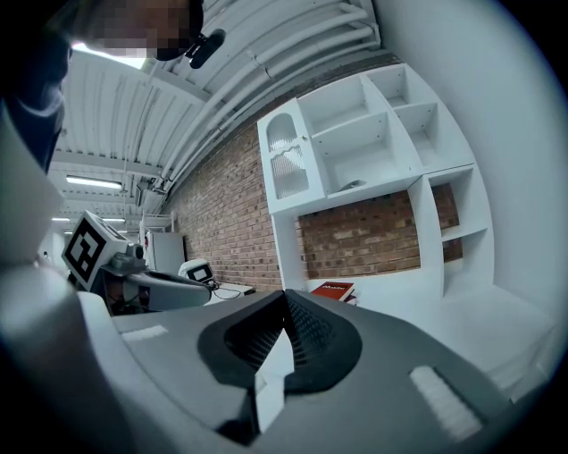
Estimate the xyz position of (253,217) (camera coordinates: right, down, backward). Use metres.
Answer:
(-0.271, -0.082, -1.172)

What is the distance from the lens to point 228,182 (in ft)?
4.484

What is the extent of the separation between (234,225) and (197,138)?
48.32 inches

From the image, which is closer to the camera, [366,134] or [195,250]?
[366,134]

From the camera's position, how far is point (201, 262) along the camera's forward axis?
117.3 centimetres

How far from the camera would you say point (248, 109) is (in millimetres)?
1153

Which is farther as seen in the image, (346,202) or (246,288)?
(246,288)

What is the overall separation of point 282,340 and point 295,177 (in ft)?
2.237

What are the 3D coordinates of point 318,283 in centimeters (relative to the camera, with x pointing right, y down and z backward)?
(21.1, 35.1, -78.8)

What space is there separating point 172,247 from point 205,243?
30.52 inches

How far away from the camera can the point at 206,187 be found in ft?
5.323

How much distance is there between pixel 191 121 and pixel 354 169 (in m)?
2.092

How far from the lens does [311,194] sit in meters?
0.572

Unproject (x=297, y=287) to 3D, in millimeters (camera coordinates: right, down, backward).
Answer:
(81, 358, -765)

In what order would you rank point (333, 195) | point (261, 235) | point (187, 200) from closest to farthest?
point (333, 195) → point (261, 235) → point (187, 200)

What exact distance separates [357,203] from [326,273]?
48.4cm

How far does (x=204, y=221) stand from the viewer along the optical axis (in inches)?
64.41

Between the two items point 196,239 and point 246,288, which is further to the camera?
point 196,239

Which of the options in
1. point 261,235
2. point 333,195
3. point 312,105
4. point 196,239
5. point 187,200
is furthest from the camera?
point 187,200

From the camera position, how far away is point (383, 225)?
66.8 centimetres

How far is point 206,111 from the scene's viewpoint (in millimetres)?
1000

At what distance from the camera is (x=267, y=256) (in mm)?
1095

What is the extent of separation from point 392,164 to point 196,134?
7.421 feet
